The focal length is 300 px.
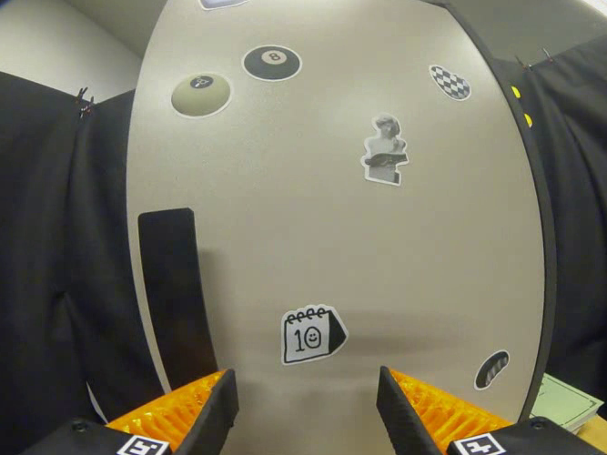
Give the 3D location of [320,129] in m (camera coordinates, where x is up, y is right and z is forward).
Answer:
(0.070, 0.011, 0.173)

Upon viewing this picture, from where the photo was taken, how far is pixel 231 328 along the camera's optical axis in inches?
5.74

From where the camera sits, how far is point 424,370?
0.536 ft

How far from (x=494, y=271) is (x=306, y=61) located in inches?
8.93

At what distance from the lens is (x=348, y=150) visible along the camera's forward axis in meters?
0.174

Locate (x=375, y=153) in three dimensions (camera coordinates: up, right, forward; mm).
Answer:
(55, 46, 178)

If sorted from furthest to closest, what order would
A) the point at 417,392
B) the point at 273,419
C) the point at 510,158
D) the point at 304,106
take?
the point at 510,158, the point at 304,106, the point at 273,419, the point at 417,392

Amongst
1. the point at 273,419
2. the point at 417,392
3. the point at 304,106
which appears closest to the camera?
the point at 417,392

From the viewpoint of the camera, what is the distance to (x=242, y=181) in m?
0.160

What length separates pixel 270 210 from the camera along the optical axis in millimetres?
160

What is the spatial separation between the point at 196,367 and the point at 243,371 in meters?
0.029

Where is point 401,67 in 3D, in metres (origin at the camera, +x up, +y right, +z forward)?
(0.152, 0.080, 0.198)

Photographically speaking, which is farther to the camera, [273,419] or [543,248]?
[543,248]

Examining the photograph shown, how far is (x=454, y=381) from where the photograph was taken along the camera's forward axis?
0.167m

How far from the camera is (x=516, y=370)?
7.21 inches

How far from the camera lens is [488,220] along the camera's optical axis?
0.191 meters

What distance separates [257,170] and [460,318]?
17.6 centimetres

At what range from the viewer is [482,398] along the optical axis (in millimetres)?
172

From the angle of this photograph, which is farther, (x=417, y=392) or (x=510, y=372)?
(x=510, y=372)

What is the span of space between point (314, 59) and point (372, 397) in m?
0.269

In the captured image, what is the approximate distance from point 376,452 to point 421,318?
123mm

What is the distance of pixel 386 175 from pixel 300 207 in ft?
0.200

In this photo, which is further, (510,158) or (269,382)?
(510,158)
